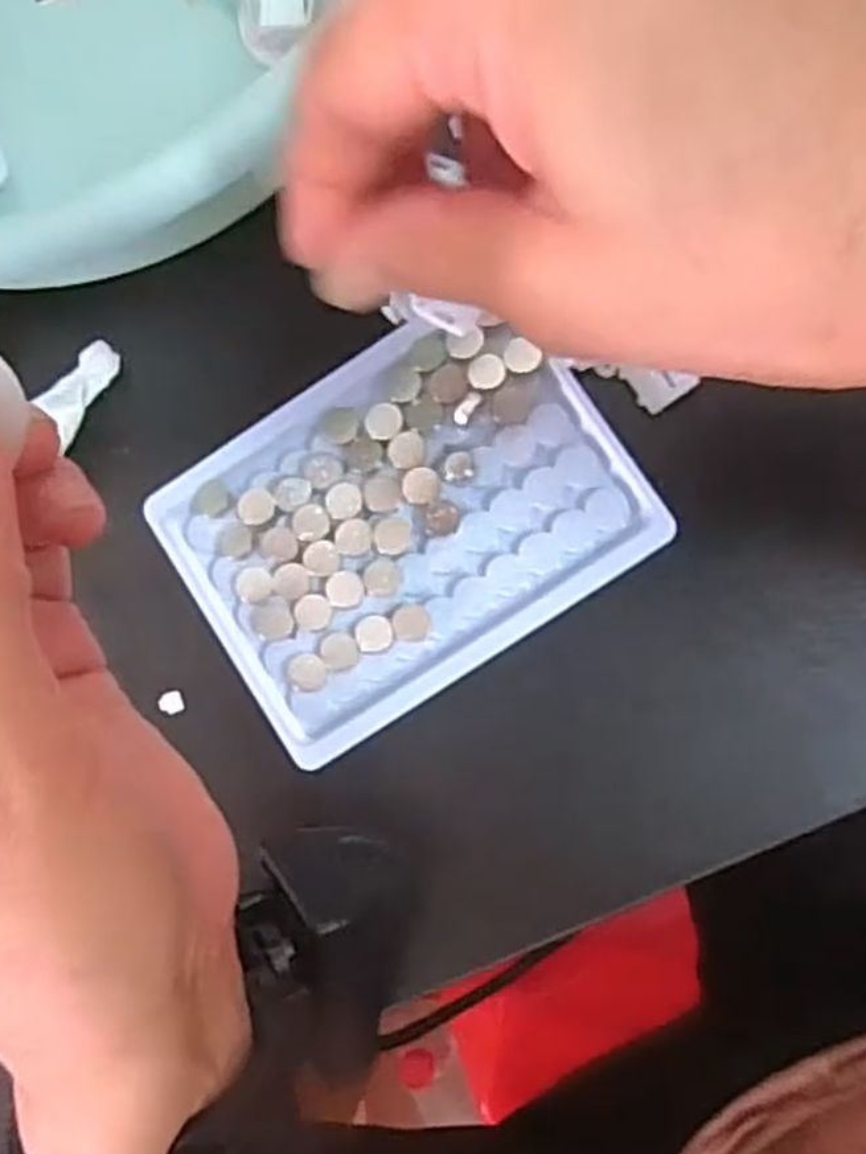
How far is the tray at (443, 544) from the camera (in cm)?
29.1
